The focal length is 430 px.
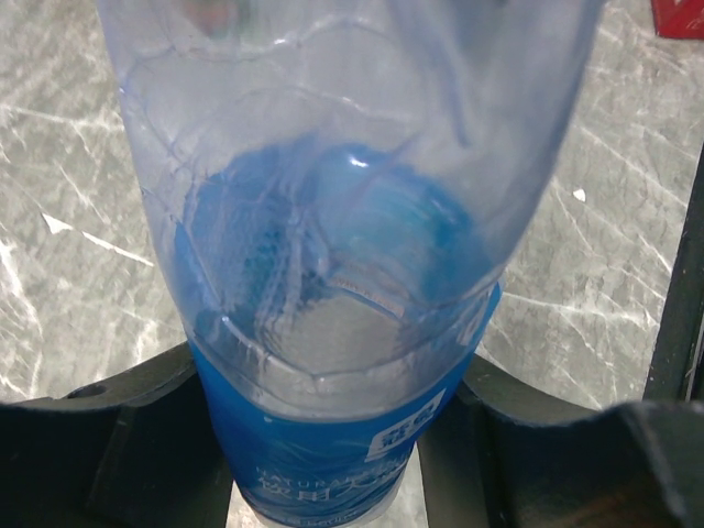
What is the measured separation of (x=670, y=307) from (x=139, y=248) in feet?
1.209

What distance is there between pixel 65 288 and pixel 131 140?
12.2 cm

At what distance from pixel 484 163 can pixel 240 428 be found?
0.812 feet

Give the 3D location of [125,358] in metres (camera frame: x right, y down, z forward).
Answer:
(-0.149, 0.061, 0.283)

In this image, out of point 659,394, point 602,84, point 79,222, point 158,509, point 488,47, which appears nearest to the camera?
point 158,509

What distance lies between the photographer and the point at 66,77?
360 mm

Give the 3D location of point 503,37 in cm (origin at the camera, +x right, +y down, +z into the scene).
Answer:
(10.7, -16.1, 30.0)

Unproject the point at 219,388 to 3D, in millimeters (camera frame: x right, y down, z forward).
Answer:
(-27, 25, 88)

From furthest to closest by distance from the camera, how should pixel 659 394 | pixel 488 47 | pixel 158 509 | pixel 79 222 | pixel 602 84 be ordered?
pixel 602 84, pixel 79 222, pixel 488 47, pixel 659 394, pixel 158 509

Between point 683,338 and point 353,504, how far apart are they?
0.919 feet

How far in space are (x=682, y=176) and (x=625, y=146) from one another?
0.146ft

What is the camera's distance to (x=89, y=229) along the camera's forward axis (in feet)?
1.031

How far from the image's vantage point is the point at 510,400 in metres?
0.079

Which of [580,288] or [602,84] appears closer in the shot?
[580,288]

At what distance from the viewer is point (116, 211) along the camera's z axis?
31.8 cm

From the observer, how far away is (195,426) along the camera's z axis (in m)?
0.092

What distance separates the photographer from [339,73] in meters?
0.290

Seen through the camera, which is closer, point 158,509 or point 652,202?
point 158,509

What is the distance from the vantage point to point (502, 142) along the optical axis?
0.958 feet

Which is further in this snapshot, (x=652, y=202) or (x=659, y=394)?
(x=652, y=202)

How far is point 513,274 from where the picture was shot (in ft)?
0.958

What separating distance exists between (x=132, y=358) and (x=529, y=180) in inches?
11.73

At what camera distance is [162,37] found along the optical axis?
0.321 m
